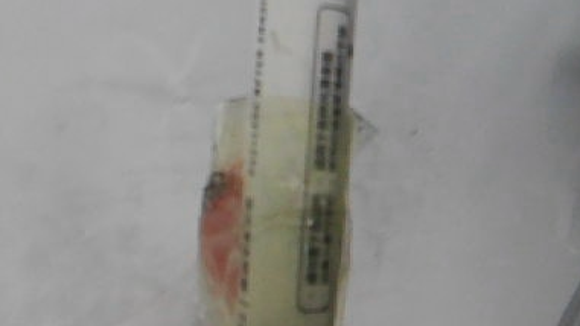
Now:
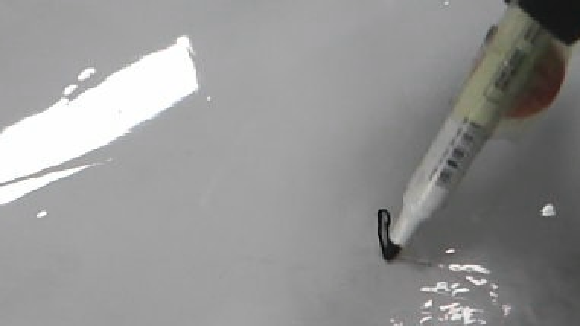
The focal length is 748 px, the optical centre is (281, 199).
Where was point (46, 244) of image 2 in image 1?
out of view
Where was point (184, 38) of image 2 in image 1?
out of view
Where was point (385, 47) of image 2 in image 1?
out of view
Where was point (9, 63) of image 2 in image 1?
out of view
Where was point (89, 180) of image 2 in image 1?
out of view
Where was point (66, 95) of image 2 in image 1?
out of view
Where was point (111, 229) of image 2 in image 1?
out of view
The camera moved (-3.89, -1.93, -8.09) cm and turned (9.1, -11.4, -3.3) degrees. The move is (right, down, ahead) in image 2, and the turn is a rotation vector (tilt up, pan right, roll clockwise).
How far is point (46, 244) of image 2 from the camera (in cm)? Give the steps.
Match in image 1: out of view, so can't triangulate
Estimated depth ≈ 21.6 cm
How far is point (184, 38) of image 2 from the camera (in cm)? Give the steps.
Match in image 1: out of view, so can't triangulate
Estimated depth ≈ 26.5 cm
